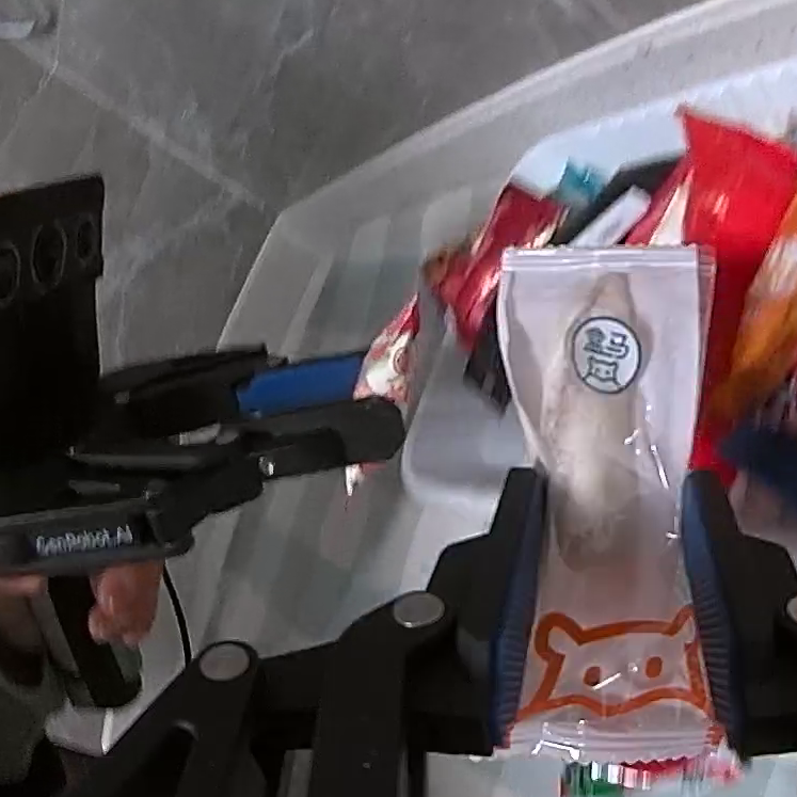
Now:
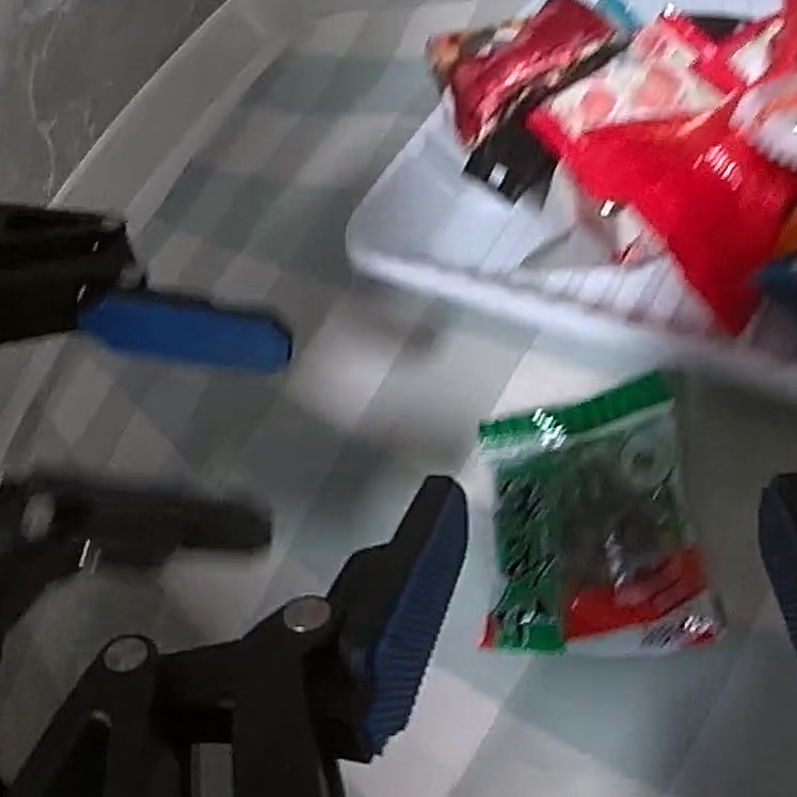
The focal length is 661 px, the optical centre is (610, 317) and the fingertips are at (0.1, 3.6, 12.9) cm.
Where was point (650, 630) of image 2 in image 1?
[687, 776]
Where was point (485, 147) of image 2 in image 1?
[478, 359]
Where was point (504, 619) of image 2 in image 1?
[571, 780]
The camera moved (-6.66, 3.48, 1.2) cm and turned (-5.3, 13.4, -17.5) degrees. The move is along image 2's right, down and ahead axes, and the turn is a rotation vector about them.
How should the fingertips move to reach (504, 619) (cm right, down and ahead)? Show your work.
In image 1: (571, 780)
Lens distortion: too large to triangulate
Depth by eye ≈ 16.4 cm
Right of the camera ≈ -2.9 cm
Down from the camera ≈ 8.2 cm
From the fingertips = (right, down, depth) − fingertips = (-2.9, 8.2, 16.4) − (0.1, 3.6, 12.9) = (-3.0, 4.6, 3.5) cm
Would closing now pinch that exact spot? no
